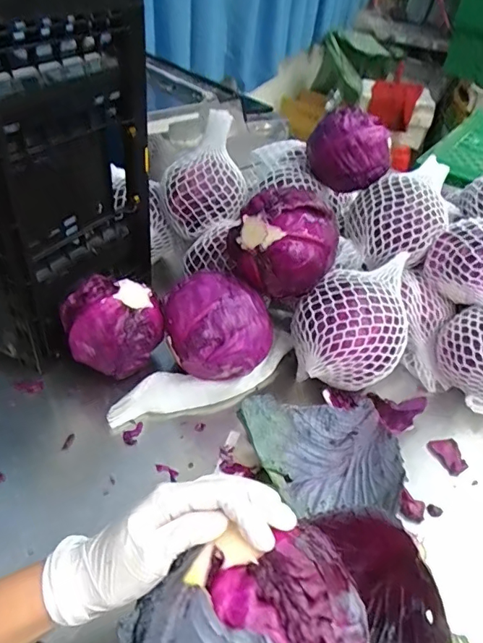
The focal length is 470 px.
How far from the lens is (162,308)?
0.558 m

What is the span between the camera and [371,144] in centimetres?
61.5

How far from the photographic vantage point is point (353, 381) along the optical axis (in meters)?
0.551

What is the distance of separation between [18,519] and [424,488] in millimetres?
411

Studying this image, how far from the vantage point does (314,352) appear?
0.545m

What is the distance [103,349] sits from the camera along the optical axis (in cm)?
51.7

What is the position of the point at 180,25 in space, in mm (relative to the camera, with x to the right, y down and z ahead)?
(-175, -846, 1357)

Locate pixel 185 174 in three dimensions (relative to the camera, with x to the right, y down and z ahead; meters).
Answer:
(-0.078, -0.204, 0.660)

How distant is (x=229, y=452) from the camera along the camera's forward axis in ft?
1.685

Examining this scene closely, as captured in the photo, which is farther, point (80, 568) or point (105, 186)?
point (105, 186)

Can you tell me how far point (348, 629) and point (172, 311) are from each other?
35.6 centimetres

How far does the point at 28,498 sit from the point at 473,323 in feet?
1.728

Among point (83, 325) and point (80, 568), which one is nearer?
point (80, 568)

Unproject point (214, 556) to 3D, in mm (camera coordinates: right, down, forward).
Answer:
(-17, 146, 295)

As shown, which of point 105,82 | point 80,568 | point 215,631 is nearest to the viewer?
point 215,631

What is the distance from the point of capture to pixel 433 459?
535 mm

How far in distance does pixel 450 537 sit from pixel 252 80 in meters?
2.056

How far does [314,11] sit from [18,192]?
92.46 inches

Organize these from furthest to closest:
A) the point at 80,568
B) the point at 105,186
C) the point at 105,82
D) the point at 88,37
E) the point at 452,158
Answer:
the point at 452,158, the point at 105,186, the point at 105,82, the point at 88,37, the point at 80,568

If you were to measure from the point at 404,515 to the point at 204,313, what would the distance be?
289mm

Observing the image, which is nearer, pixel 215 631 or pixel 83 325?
pixel 215 631

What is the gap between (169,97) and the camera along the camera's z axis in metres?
1.222

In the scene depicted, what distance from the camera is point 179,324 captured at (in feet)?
1.736
